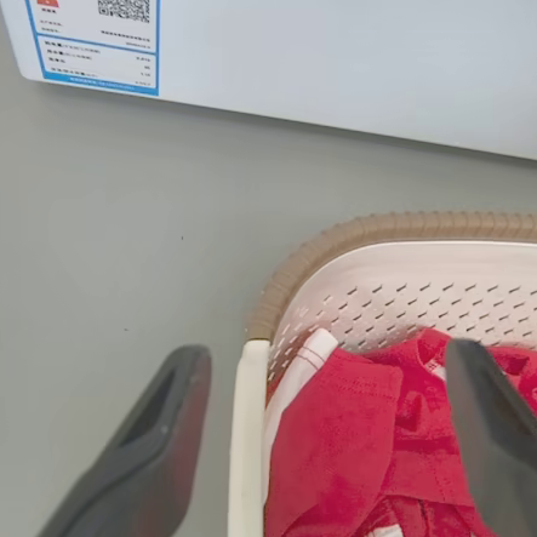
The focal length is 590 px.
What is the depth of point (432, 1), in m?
0.288
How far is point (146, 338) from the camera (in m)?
0.365
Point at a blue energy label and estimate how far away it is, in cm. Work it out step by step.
Position in the image: (91, 4)
Opposite edges: (26, 4), (159, 5)
Size in the image = √((159 − 26)² + (5 − 4)²) = 133 px
Physical size ≈ 6.6 cm
Depth = focal length × physical size ÷ size in the image = 590 × 6.6 ÷ 133 = 29.3 cm
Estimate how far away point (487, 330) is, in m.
0.361
